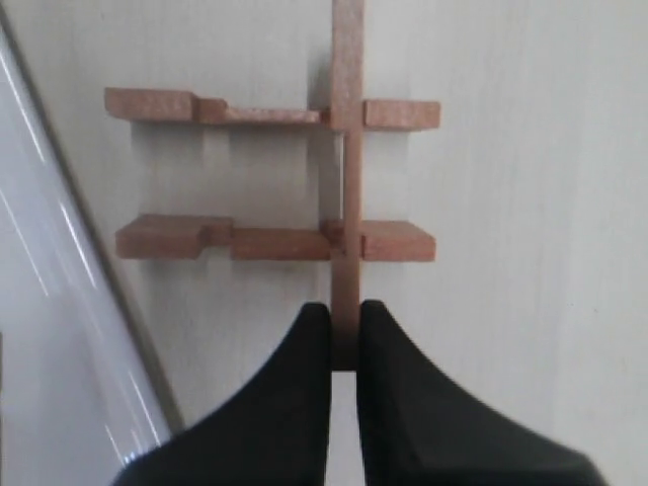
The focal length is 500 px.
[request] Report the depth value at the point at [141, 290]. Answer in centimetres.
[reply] Somewhere near 14.0 centimetres.
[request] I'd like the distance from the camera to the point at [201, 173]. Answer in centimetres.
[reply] The point at [201, 173] sits about 13.7 centimetres away.
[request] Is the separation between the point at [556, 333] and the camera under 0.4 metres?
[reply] Yes.
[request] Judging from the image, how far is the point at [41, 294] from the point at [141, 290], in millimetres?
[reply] They're about 25 millimetres apart.
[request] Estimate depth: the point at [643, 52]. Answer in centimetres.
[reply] It's about 14.8 centimetres away.
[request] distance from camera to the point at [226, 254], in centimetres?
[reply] Approximately 14.1 centimetres.
